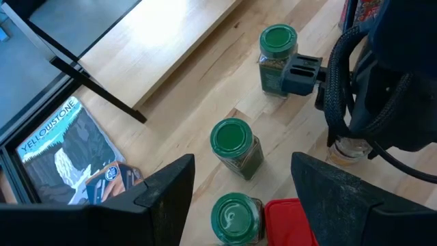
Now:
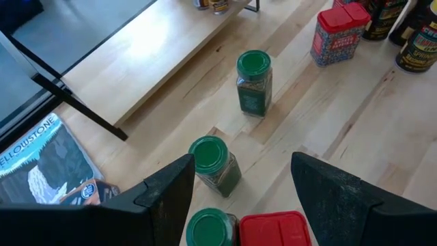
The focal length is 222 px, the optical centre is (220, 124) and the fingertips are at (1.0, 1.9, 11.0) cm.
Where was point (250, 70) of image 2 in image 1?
[274, 46]
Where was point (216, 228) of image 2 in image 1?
[241, 213]
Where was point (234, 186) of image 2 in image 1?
[256, 169]
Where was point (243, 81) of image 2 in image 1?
[266, 59]
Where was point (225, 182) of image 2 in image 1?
[248, 165]
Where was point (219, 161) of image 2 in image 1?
[243, 145]
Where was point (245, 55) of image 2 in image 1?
[268, 29]
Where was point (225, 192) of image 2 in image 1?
[248, 175]
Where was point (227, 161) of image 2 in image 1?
[251, 145]
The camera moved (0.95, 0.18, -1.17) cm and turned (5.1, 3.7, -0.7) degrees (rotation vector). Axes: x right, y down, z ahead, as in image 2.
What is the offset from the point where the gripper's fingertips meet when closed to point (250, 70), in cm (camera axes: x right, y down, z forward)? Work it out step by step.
In image 1: (274, 46)
Lens distortion: small
Without the rotation = (274, 46) rotated by (-5.1, -3.7, 0.7) degrees = (259, 69)
Shift in x = 259 - 250 = 9 px, too small to triangulate
Depth by eye ≈ 28.4 cm
Right of the camera = (x - centre x) * depth / focal length = (250 - 220) * 28.4 / 222 = 3.8 cm
Down from the camera = (y - centre y) * depth / focal length = (70 - 124) * 28.4 / 222 = -6.9 cm
Offset = (right, down, depth) - fingertips = (3.8, -6.9, 28.4) - (1.0, 1.9, 11.0) = (2.8, -8.8, 17.4) cm
Between the fingers? no
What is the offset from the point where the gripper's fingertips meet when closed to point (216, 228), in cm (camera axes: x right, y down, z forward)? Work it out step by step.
In image 1: (241, 213)
Lens distortion: small, but the parallax is too slight for a reliable depth
Depth by eye ≈ 20.0 cm
Right of the camera = (x - centre x) * depth / focal length = (216 - 220) * 20.0 / 222 = -0.4 cm
Down from the camera = (y - centre y) * depth / focal length = (228 - 124) * 20.0 / 222 = 9.4 cm
Offset = (right, down, depth) - fingertips = (-0.4, 9.4, 20.0) - (1.0, 1.9, 11.0) = (-1.4, 7.5, 9.0) cm
Between the fingers? no
